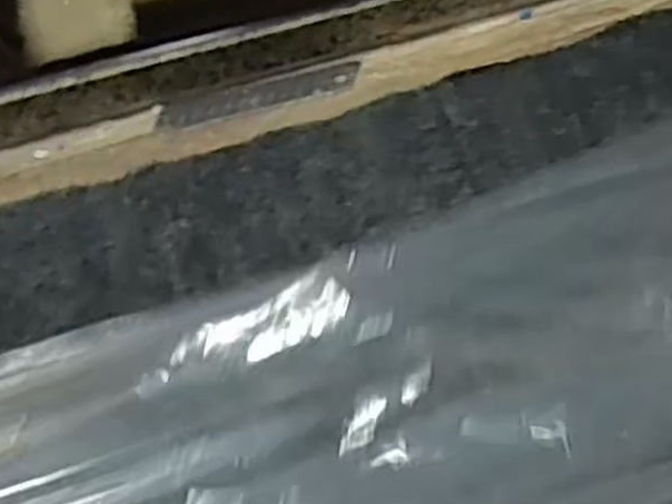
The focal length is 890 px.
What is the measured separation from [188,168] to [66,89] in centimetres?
6.2

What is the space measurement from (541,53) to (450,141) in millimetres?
67

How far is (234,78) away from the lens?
0.412 m

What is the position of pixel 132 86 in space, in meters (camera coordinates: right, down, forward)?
(-0.091, -0.075, 0.406)

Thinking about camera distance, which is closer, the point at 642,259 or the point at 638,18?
the point at 642,259

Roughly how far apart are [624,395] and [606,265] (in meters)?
0.053

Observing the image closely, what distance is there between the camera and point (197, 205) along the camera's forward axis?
384mm

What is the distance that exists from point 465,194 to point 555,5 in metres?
0.125

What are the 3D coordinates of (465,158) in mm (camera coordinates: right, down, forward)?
(57, -41, 387)

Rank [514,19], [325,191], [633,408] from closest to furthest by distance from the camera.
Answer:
[633,408] → [325,191] → [514,19]

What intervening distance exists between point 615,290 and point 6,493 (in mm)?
226

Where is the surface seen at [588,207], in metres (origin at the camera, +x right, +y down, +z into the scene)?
(0.103, -0.018, 0.358)

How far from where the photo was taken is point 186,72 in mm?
407

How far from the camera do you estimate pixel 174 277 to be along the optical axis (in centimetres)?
36.5

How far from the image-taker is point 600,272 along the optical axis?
1.134ft

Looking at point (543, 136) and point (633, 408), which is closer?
point (633, 408)

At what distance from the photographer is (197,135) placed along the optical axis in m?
0.407

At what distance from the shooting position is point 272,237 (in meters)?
0.374

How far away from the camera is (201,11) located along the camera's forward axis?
428 millimetres

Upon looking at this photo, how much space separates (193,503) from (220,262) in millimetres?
123

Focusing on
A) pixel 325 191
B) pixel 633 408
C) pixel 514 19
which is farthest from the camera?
pixel 514 19

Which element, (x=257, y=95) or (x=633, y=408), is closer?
(x=633, y=408)

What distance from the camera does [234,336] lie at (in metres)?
0.286
